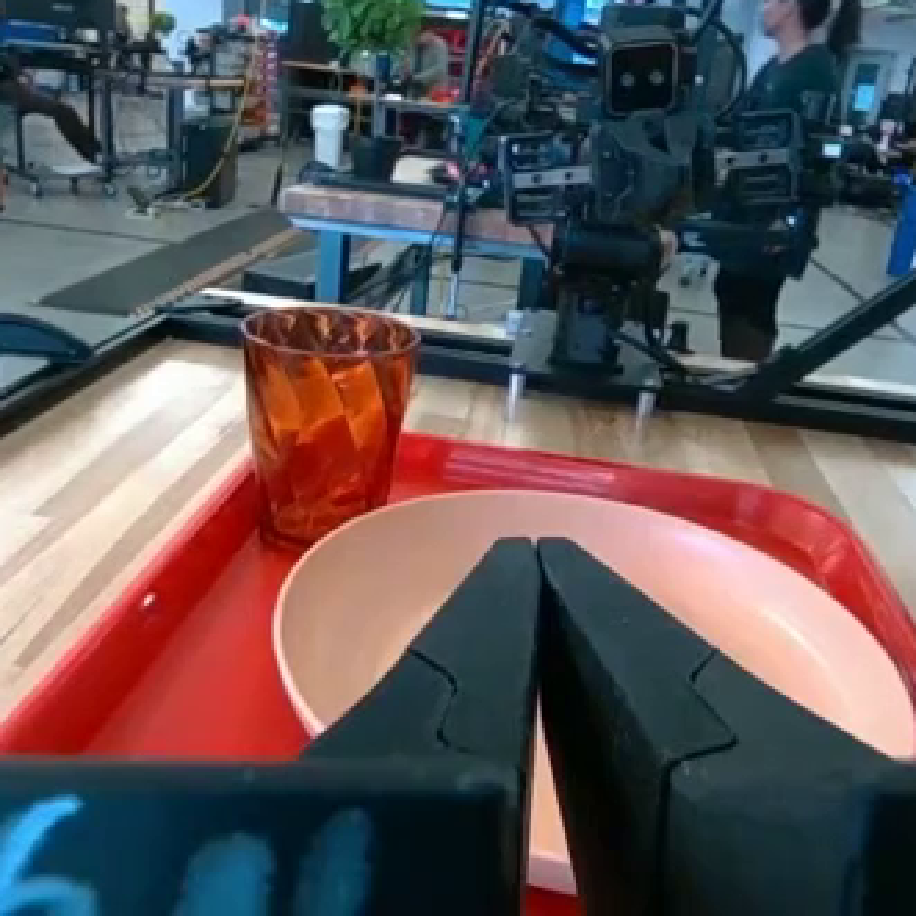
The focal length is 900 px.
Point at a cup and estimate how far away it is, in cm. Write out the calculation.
Position in the image: (363, 350)
Endpoints: (250, 427), (399, 427)
Span in pixels = 399 - 250 = 149 px
Actual span: about 7.6 cm
Distance from the camera = focal length * actual span / span in pixels = 900 * 7.6 / 149 = 45.9 cm
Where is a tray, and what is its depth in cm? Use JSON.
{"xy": [161, 690], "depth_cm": 35.2}
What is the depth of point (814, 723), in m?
0.06
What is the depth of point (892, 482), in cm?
65.4
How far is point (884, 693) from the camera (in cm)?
33.1
